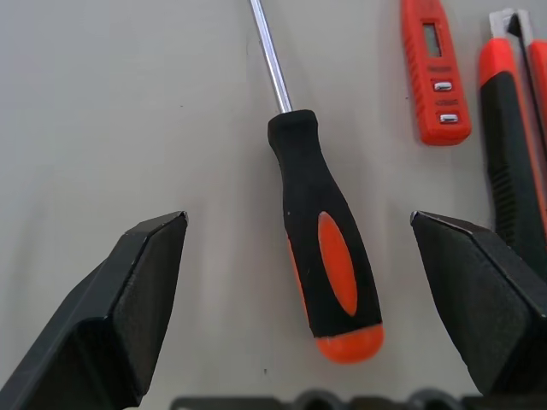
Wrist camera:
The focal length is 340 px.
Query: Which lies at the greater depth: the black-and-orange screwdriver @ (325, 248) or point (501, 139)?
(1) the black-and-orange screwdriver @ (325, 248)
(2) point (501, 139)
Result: 2
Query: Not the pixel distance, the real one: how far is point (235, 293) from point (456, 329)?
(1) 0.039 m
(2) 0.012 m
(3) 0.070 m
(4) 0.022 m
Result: 3
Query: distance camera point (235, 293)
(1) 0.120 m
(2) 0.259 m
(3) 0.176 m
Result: 1
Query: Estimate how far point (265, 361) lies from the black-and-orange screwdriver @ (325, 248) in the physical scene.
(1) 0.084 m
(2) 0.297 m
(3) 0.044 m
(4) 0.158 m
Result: 3
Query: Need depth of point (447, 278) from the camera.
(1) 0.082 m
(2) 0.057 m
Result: 1
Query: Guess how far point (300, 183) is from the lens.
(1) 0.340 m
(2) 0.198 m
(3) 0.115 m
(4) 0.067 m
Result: 3
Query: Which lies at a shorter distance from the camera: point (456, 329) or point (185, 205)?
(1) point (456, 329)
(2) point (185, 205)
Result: 1
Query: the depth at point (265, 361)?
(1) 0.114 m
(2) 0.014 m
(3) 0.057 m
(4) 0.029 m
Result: 1
